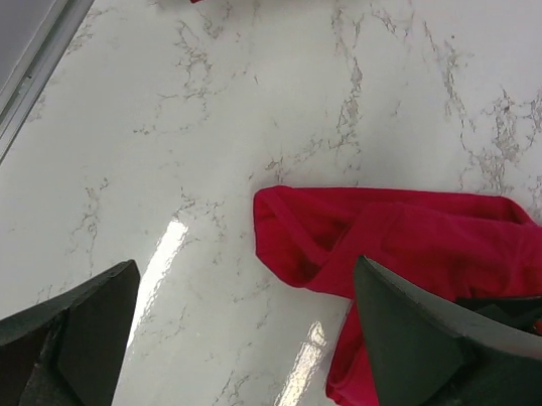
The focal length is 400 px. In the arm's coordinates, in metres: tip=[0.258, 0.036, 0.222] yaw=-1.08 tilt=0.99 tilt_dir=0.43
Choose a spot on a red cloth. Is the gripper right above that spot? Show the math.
Red cloth: pixel (454, 244)
Spot straight below the gripper: (226, 266)
Error right in the picture ≈ 0.188 m
Error up in the picture ≈ 0.016 m
Picture right, in the arm's axes = (cos(yaw), sin(yaw)) = (cos(-1.08), sin(-1.08)) = (0.471, -0.882)
Picture up, in the arm's axes = (-sin(yaw), cos(yaw)) = (0.882, 0.471)
Move = error right × picture right + error up × picture up = 0.188 × (0.471, -0.882) + 0.016 × (0.882, 0.471) = (0.103, -0.158) m
Goal = tip + move = (0.258, 0.036) + (0.103, -0.158) = (0.361, -0.122) m
Distance to move = √(0.103² + (-0.158)²) = 0.189 m
Lined up (within 0.02 m)? 0.189 ≥ 0.02, so no
